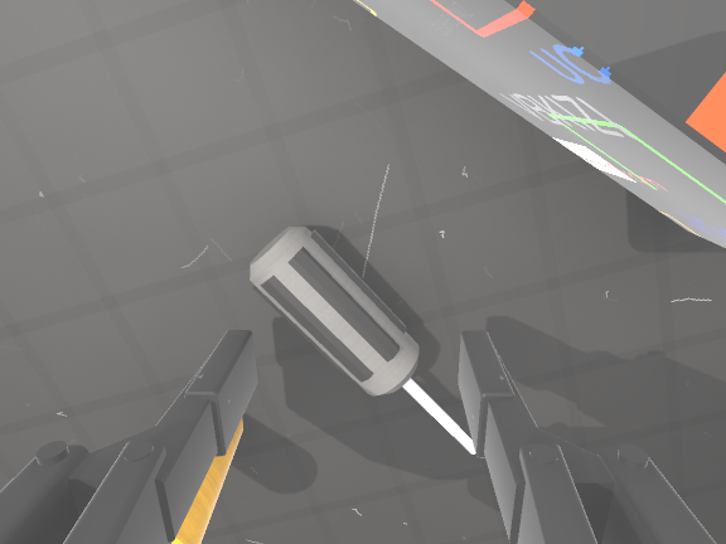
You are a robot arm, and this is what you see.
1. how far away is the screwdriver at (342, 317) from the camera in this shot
125 millimeters
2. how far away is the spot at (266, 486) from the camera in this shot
173 millimeters
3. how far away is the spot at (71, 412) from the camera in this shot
162 millimeters
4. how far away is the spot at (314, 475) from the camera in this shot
171 millimeters
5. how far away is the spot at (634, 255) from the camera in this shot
139 millimeters
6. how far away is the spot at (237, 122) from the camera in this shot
128 millimeters
